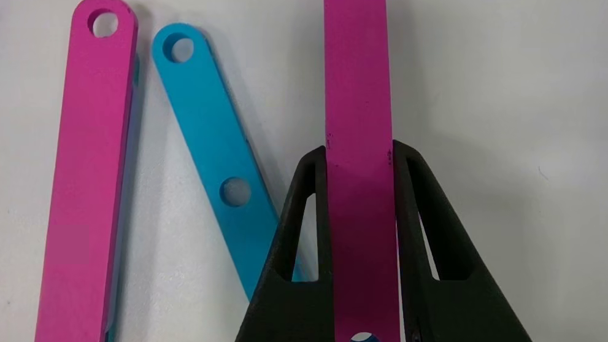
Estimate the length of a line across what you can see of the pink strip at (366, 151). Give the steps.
Real size ≈ 2.0 cm
Endpoints: (326, 153), (392, 150)
Size in pixels = √((392 - 326)² + (153 - 150)²) = 66 px
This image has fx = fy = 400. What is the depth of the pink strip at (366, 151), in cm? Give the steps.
Distance = focal length × real size / size in pixels = 400 × 2.0 / 66 = 12.1 cm
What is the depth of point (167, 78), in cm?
13.1
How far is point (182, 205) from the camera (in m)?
0.135
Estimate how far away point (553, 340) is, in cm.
13.4
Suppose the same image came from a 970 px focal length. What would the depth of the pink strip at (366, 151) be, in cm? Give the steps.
Distance = focal length × real size / size in pixels = 970 × 2.0 / 66 = 29.4 cm
